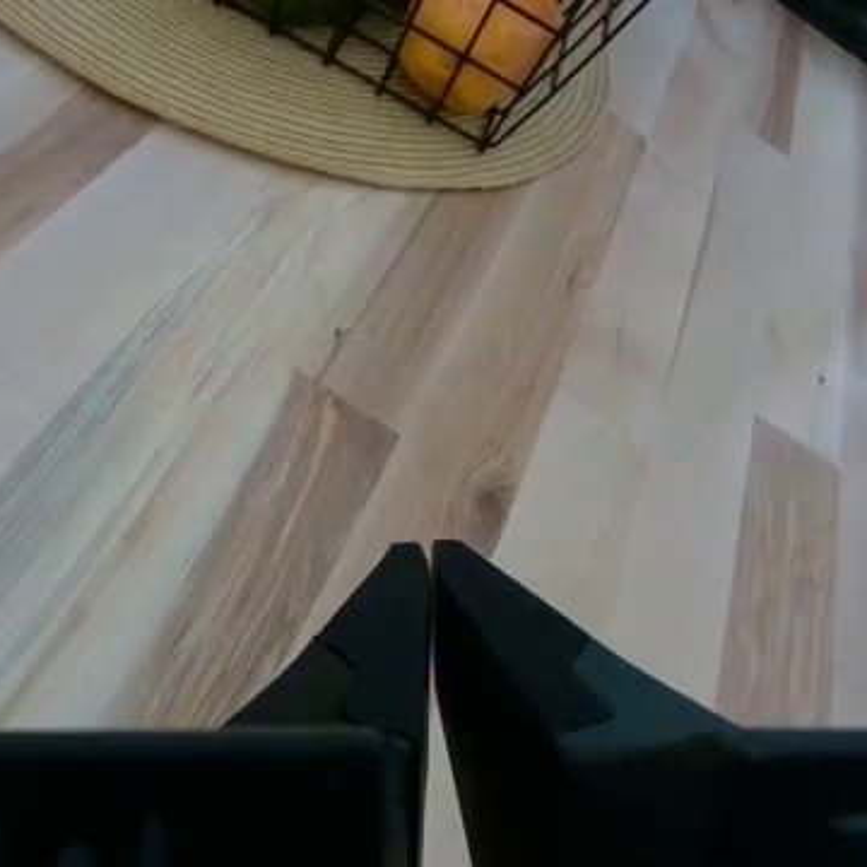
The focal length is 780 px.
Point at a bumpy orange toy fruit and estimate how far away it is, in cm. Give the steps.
Pixel: (516, 39)
Edge pixels: (400, 56), (543, 56)
Size in the image = 543 - 400 = 143 px
Physical size ~ 6.2 cm
Distance = focal length * physical size / size in the image = 780 * 6.2 / 143 = 33.8 cm
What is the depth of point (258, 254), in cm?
27.1
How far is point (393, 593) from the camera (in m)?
0.09
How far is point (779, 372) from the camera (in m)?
0.35
